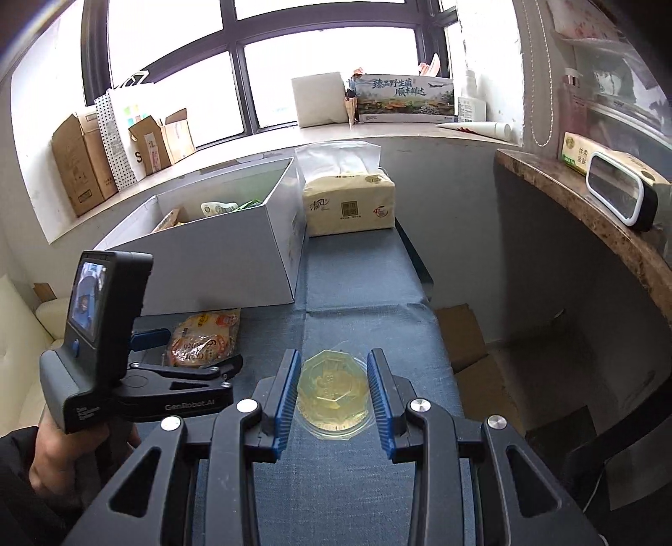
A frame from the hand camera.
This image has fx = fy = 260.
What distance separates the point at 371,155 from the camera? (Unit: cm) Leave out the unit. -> 33.9
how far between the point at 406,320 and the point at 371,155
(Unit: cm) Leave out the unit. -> 24.5
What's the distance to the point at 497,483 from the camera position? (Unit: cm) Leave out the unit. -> 4.0
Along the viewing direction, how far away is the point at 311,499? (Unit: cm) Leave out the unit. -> 13.9
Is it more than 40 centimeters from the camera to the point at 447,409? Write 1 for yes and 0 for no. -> 0
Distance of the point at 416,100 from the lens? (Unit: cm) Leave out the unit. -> 57.5
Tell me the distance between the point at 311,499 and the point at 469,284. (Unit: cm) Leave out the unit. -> 65.3
